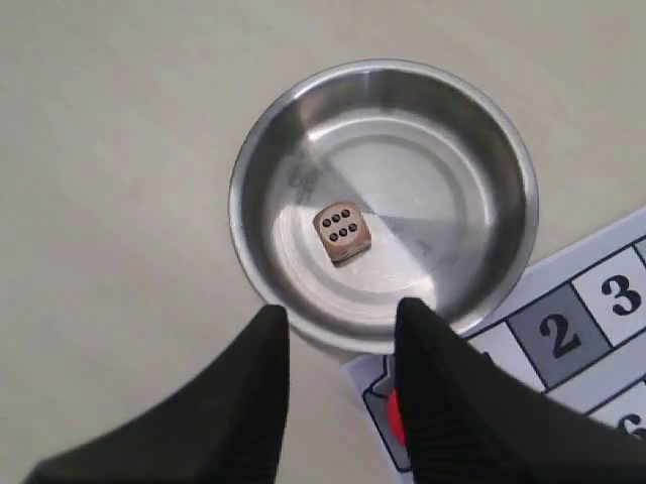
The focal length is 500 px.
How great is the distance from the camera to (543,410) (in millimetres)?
68

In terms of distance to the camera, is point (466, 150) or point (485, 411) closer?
point (485, 411)

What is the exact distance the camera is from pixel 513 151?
11.54 inches

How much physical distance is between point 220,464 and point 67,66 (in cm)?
40.2

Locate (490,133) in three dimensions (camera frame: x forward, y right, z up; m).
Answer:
(0.307, 0.103, 0.055)

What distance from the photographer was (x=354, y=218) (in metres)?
0.301

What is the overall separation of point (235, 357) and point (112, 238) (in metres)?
0.283

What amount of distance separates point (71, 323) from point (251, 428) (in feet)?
0.980

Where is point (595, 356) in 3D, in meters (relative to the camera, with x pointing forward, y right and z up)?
(0.298, 0.162, -0.079)

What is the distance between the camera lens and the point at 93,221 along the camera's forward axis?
347mm

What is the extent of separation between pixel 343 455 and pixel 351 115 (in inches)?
8.56

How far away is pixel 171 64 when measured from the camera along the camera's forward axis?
14.80 inches

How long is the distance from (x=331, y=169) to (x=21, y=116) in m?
0.236

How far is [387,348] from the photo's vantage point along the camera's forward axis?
0.870 ft

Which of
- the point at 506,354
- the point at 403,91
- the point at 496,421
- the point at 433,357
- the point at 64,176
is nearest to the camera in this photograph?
the point at 496,421

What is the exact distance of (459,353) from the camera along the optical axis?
8.8 centimetres

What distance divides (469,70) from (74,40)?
0.983 feet

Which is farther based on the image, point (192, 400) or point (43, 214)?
point (43, 214)

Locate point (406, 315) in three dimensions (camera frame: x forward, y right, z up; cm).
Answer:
(10.6, 1.8, -2.0)

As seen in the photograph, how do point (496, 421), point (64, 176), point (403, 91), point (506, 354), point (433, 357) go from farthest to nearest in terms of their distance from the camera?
point (64, 176)
point (403, 91)
point (506, 354)
point (433, 357)
point (496, 421)

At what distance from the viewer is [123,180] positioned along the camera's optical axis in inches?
13.90

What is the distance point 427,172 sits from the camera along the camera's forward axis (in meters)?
0.334
